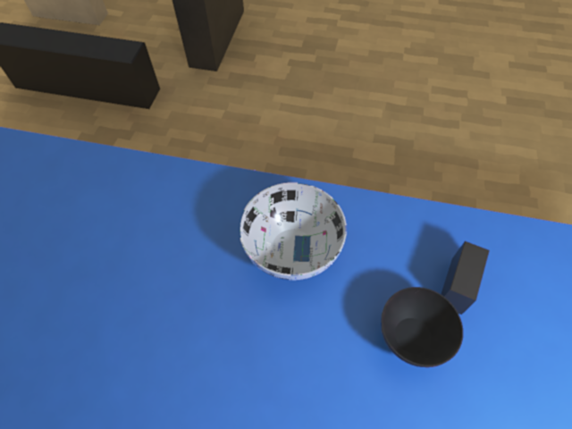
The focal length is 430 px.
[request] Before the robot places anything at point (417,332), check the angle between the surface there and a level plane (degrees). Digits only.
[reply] 0
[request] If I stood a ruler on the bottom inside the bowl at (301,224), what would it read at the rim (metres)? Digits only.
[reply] 0.056
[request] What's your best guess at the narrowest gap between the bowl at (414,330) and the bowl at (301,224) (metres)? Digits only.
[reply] 0.075
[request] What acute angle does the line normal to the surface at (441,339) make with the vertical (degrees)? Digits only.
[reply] 50
